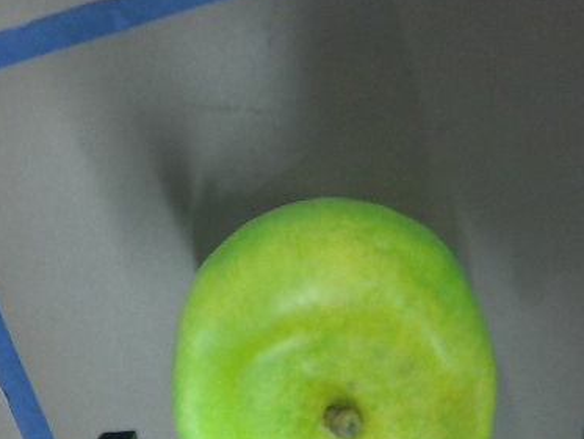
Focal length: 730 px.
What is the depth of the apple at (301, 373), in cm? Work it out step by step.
Real span ~ 7.2 cm
Edge pixels: (174, 373), (495, 373)
Span in pixels = 495 - 174 = 321 px
Distance = focal length * real span / span in pixels = 730 * 7.2 / 321 = 16.4 cm
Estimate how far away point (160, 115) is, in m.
0.207
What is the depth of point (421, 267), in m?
0.160
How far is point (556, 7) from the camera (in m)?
0.196
